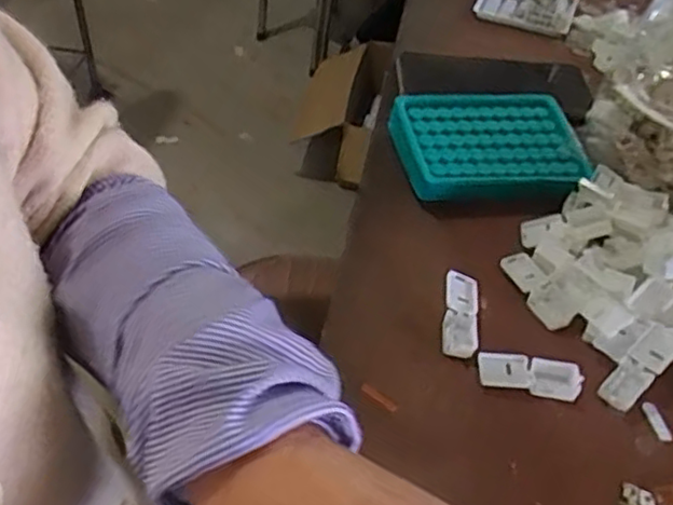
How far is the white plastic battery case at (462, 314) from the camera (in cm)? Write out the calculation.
Edge pixels: (459, 272), (459, 359)
True size: about 5.4 cm
Apparent size = 359 - 272 = 87 px
Focal length: about 690 px
Distance from the camera = focal length * true size / apparent size = 690 * 5.4 / 87 = 42.8 cm
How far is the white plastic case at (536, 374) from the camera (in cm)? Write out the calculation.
Edge pixels: (477, 367), (582, 384)
True size: about 6.2 cm
Apparent size = sqrt((582 - 477)^2 + (384 - 367)^2) = 106 px
Distance from the camera = focal length * true size / apparent size = 690 * 6.2 / 106 = 40.4 cm
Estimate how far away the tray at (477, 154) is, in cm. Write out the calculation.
Edge pixels: (394, 150), (583, 148)
True size: about 14.5 cm
Apparent size = sqrt((583 - 394)^2 + (150 - 148)^2) = 189 px
Distance from the camera = focal length * true size / apparent size = 690 * 14.5 / 189 = 52.9 cm
